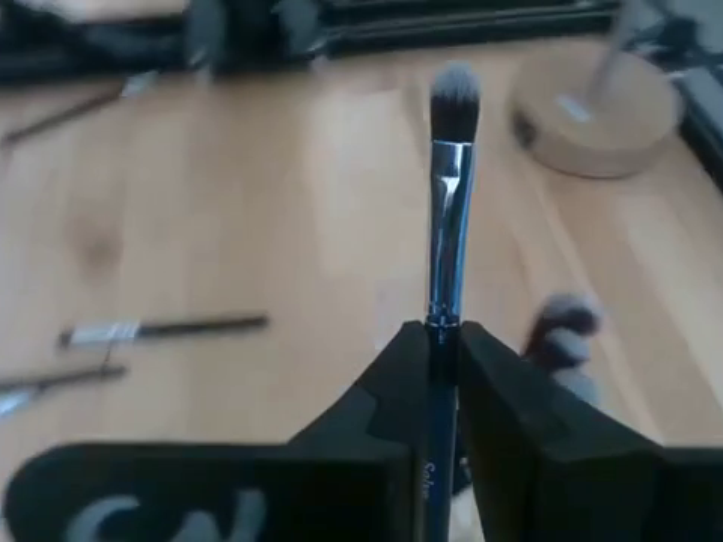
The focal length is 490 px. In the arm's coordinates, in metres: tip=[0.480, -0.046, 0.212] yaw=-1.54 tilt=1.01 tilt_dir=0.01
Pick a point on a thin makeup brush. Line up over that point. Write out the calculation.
Thin makeup brush: pixel (448, 196)
Where the gripper would land: (405, 530)
Offset right in the image ≈ -0.001 m
Offset up in the image ≈ 0.025 m
Image right, in the arm's axes = (cos(yaw), sin(yaw)) = (cos(-1.54), sin(-1.54)) = (0.031, -1.000)
Image up, in the arm's axes = (-sin(yaw), cos(yaw)) = (1.000, 0.031)
Move = offset right × image right + offset up × image up = -0.001 × (0.031, -1.000) + 0.025 × (1.000, 0.031) = (0.025, 0.002) m
New position = tip + move = (0.480, -0.046) + (0.025, 0.002) = (0.505, -0.044) m
Distance to move = √(0.025² + 0.002²) = 0.025 m
Lined up already (within 0.02 m)? 0.025 ≥ 0.02, so no
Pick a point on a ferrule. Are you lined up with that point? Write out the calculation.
Ferrule: pixel (439, 319)
Where the gripper would land: (405, 530)
Offset right in the image ≈ -0.003 m
Offset up in the image ≈ 0.004 m
Image right, in the arm's axes = (cos(yaw), sin(yaw)) = (cos(-1.54), sin(-1.54)) = (0.031, -1.000)
Image up, in the arm's axes = (-sin(yaw), cos(yaw)) = (1.000, 0.031)
Move = offset right × image right + offset up × image up = -0.003 × (0.031, -1.000) + 0.004 × (1.000, 0.031) = (0.004, 0.003) m
New position = tip + move = (0.480, -0.046) + (0.004, 0.003) = (0.484, -0.043) m
Distance to move = √(0.004² + 0.003²) = 0.005 m
Lined up (within 0.02 m)? 0.005 < 0.02, so yes
